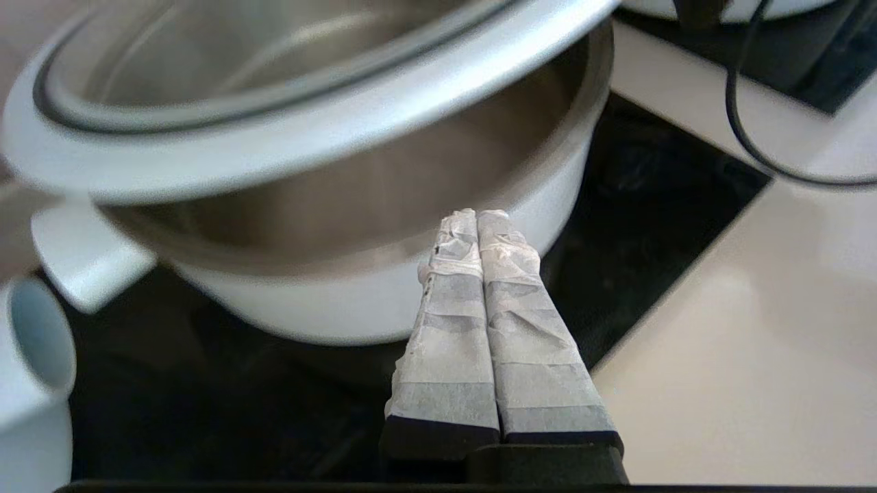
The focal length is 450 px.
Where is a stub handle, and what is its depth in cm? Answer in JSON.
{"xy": [81, 253], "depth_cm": 23.3}
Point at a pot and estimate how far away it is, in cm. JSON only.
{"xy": [342, 302], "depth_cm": 22.6}
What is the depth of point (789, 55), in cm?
38.2
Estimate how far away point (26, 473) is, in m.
0.23
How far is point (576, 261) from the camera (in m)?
0.31
